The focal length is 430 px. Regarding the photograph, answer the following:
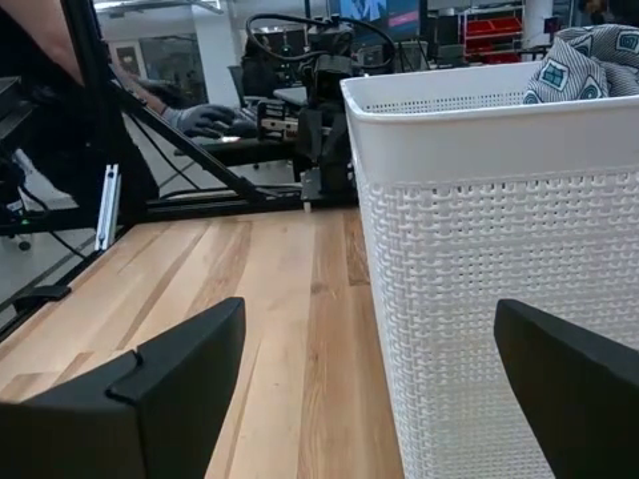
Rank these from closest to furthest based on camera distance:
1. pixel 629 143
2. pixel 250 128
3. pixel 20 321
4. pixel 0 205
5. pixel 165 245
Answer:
pixel 629 143
pixel 20 321
pixel 165 245
pixel 0 205
pixel 250 128

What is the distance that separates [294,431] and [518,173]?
0.773ft

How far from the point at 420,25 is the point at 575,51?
2.431 feet

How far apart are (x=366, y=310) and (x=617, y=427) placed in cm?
37.1

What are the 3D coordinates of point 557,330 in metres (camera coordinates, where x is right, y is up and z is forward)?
(0.047, -0.018, 0.083)

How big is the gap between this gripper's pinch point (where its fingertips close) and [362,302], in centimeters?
34.4

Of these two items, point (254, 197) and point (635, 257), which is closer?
point (635, 257)

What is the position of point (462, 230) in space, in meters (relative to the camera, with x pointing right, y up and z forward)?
(0.054, 0.003, 0.160)

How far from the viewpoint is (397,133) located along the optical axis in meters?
0.154

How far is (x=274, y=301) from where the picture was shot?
1.540 feet

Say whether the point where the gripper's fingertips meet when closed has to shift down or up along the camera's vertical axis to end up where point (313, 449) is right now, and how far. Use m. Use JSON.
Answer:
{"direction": "down", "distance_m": 0.121}

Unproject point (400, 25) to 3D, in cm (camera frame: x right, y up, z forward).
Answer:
(18.9, 49.9, 100.0)

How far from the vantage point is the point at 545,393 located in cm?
8.4

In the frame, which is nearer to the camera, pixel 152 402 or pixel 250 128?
pixel 152 402

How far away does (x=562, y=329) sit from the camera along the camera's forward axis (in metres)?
0.084

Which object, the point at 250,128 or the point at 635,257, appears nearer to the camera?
the point at 635,257

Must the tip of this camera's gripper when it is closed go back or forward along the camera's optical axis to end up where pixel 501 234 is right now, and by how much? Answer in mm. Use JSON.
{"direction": "forward", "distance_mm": 52}

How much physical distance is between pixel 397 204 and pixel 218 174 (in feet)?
2.006

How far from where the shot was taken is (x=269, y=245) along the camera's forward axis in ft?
2.028

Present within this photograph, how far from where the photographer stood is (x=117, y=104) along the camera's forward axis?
0.698 m

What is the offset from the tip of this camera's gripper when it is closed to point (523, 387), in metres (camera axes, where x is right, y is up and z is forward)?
(0.031, -0.013, -0.017)

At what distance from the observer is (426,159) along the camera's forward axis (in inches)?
6.01

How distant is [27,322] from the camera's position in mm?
481

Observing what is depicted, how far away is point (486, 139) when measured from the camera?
0.476ft

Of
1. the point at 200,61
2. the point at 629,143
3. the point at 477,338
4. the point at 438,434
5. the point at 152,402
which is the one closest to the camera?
the point at 152,402

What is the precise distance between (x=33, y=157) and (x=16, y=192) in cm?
12.6
